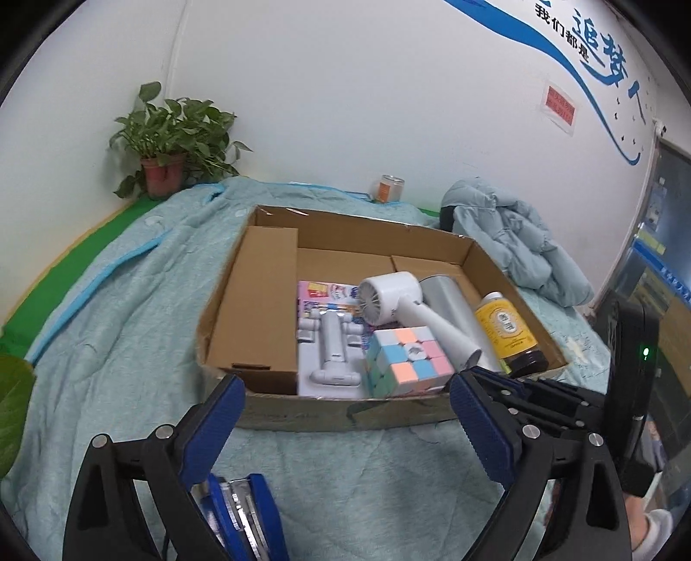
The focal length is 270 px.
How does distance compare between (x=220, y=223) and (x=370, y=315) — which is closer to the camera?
(x=370, y=315)

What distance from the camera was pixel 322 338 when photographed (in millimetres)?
288

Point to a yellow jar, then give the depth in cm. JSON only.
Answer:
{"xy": [505, 328], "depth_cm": 31.7}

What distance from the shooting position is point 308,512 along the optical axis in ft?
0.62

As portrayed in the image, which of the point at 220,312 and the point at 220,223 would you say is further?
the point at 220,223

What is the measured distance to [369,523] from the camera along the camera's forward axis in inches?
7.41

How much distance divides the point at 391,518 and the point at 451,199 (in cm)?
82.3

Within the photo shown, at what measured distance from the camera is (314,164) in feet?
3.06

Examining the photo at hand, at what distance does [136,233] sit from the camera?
428 mm

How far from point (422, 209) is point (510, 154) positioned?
0.56 m

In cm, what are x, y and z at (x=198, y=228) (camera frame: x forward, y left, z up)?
(55.0, 34.9, 17.0)

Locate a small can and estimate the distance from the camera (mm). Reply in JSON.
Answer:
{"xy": [389, 187], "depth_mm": 950}

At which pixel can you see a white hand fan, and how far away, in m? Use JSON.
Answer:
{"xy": [402, 302], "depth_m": 0.316}

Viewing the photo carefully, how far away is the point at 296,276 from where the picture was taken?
0.35 meters

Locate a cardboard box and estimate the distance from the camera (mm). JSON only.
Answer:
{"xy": [259, 302], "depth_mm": 295}

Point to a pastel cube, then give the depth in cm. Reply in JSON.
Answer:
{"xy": [401, 357], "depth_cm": 23.6}

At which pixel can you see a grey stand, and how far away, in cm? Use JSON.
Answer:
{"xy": [331, 345], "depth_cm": 27.7}

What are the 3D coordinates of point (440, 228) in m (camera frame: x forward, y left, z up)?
(0.807, -0.307, 0.230)

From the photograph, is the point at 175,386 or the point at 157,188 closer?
the point at 175,386

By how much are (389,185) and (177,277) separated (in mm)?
819

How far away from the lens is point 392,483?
0.746 feet

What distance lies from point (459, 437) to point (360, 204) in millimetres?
813

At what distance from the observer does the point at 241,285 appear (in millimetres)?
310
